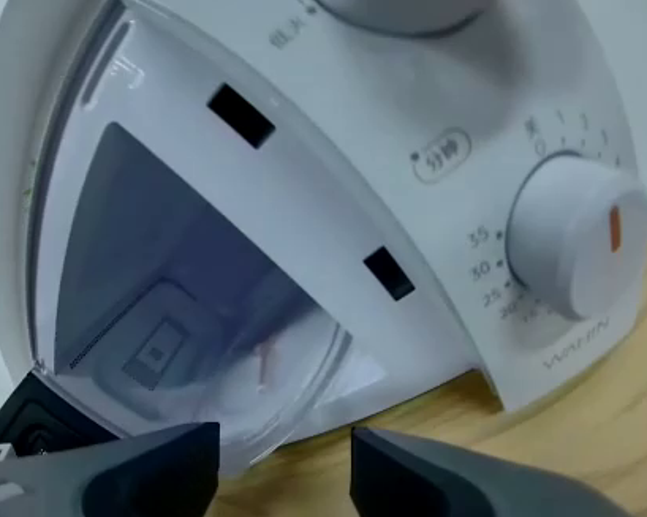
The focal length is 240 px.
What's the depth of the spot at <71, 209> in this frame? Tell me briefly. Roughly 8.1 centimetres from the viewpoint.
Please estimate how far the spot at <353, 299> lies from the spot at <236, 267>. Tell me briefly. 33.3 centimetres
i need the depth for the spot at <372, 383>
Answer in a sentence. It's about 12.3 centimetres away.
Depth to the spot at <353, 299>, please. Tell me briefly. 10.0 centimetres or so.
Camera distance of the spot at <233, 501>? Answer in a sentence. The spot at <233, 501> sits about 14.5 centimetres away.
